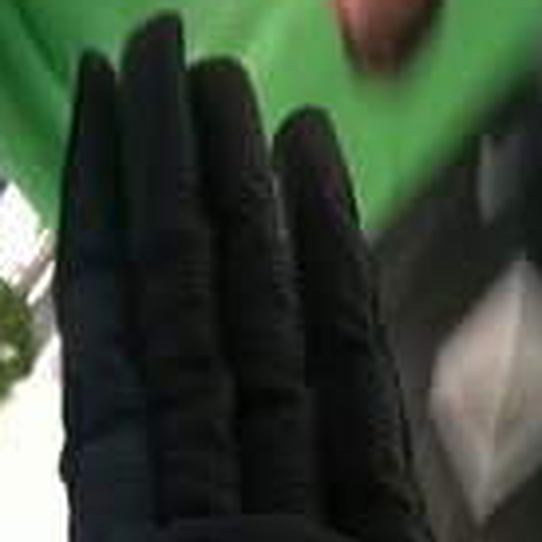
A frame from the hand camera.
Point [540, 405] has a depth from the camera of 2.01 m.
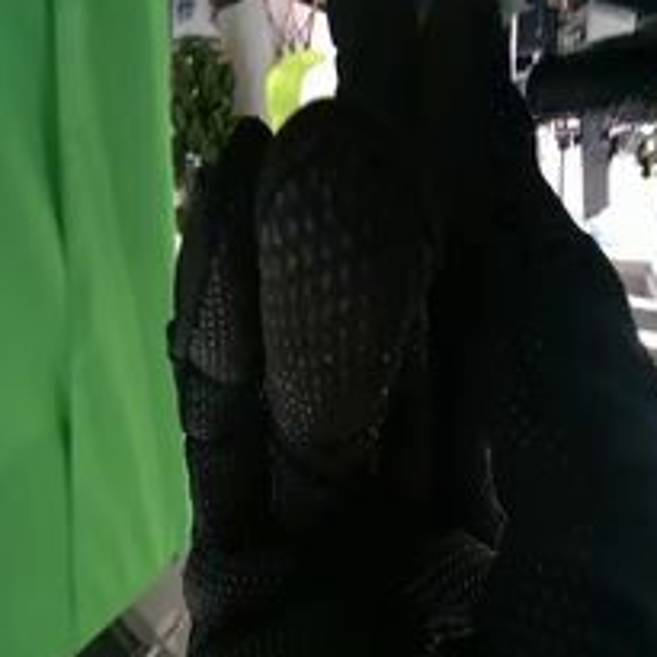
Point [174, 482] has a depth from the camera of 1.15 m.
